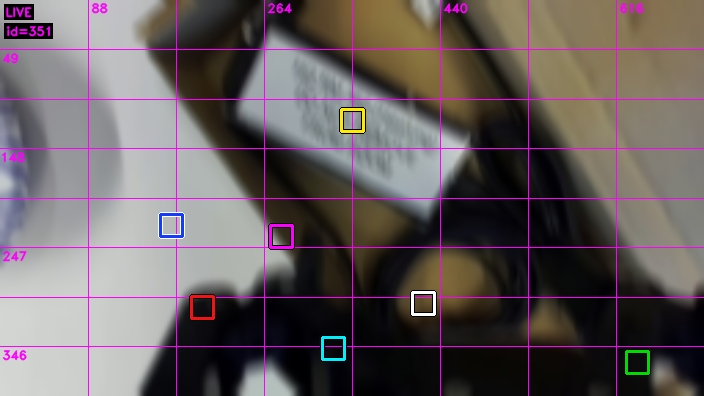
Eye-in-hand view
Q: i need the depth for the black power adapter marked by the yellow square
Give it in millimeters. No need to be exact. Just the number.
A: 164
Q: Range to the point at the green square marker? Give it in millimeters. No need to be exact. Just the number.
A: 79
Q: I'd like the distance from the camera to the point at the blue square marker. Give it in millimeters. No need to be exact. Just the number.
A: 225
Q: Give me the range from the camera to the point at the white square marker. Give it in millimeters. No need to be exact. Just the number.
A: 224
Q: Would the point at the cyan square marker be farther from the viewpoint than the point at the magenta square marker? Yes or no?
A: no
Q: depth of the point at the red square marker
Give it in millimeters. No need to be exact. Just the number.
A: 103
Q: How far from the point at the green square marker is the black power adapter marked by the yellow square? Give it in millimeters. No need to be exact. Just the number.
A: 121
